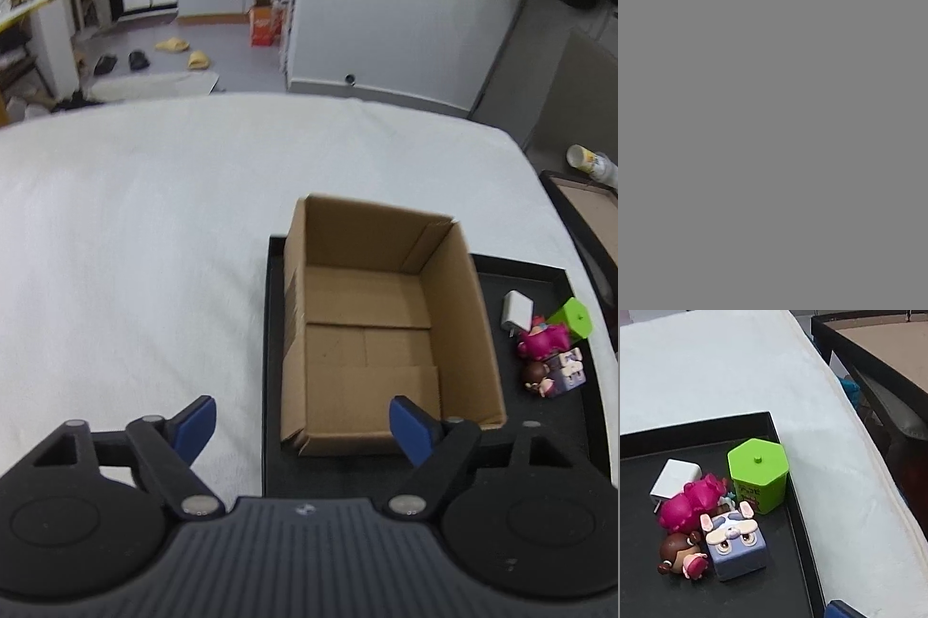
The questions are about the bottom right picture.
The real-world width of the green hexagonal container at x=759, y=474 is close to 4.9 centimeters.
